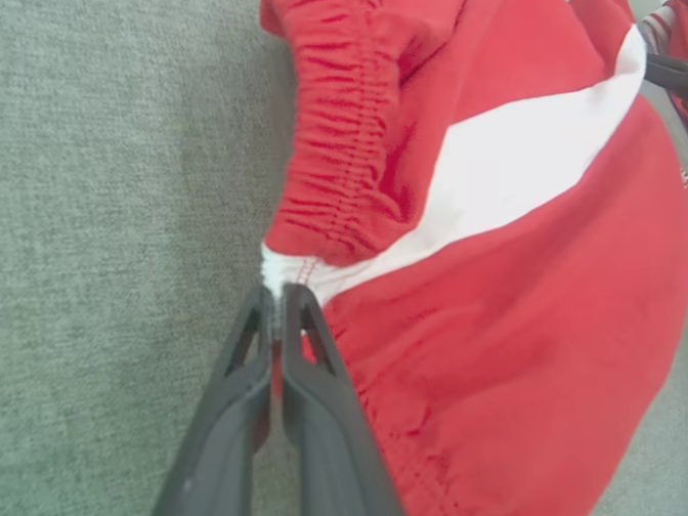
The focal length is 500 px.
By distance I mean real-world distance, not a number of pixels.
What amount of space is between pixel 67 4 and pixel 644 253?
0.23 meters

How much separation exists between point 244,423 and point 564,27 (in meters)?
0.22

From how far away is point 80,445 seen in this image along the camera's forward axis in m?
0.10

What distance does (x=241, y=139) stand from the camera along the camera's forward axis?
15.1 centimetres

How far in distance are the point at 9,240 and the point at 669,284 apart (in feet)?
0.80

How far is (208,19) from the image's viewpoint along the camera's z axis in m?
0.16

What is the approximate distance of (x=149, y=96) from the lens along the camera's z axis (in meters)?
0.14

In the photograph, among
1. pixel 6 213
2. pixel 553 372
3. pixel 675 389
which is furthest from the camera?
pixel 675 389

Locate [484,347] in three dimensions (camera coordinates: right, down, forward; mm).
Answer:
(43, 28, 159)

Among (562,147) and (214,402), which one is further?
(562,147)

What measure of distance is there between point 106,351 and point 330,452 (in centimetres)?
6.7

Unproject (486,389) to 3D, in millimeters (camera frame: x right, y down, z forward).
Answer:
(43, 40, 155)

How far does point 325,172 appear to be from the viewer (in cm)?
11.1

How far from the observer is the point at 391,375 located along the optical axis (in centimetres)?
14.3

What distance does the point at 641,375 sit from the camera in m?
0.20

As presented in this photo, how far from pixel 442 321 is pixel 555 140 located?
0.10 metres

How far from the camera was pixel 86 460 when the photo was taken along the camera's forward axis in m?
0.10

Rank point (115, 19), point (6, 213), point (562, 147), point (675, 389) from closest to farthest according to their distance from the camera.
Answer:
point (6, 213)
point (115, 19)
point (562, 147)
point (675, 389)

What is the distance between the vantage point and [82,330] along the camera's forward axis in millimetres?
106

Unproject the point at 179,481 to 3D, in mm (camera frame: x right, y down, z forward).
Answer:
(-21, 29, 60)

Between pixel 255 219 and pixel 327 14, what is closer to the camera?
pixel 327 14

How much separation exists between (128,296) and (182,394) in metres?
0.03
